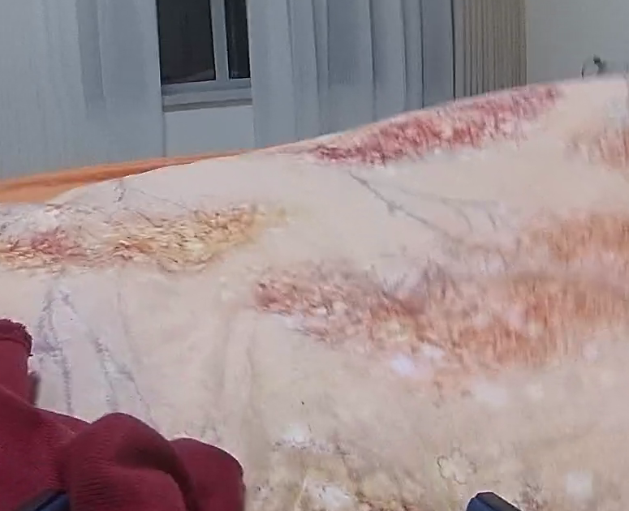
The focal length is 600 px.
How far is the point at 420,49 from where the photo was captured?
250.7cm

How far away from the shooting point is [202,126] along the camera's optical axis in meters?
2.439

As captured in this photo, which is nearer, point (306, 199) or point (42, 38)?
point (306, 199)

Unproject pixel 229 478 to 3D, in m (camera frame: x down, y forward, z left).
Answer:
(0.055, 0.141, 0.021)

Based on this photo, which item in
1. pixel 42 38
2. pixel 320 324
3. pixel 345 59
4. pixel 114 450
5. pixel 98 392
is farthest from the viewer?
pixel 345 59

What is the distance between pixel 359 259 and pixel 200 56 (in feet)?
9.730

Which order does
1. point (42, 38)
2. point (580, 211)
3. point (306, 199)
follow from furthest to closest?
point (42, 38) → point (306, 199) → point (580, 211)

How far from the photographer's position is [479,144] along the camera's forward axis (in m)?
0.512

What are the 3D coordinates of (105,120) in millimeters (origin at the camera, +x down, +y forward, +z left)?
(-561, 2296, 817)

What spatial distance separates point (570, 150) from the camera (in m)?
0.468

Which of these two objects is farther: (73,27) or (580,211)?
(73,27)

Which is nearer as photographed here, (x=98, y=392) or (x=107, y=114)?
(x=98, y=392)

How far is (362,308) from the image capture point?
10.08 inches

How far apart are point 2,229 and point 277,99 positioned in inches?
84.37

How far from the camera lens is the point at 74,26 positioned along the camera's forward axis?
2157 mm

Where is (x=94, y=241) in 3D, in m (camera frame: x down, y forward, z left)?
(-0.012, 0.366, 0.138)

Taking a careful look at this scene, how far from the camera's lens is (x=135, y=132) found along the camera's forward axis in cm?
234.1

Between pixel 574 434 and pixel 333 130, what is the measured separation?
2.434 m

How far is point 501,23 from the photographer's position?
2489 mm

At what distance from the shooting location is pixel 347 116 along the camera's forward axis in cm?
252.9

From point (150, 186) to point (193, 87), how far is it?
231.1 cm

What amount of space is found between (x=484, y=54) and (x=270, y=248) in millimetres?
2480

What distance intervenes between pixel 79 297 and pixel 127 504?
0.557ft
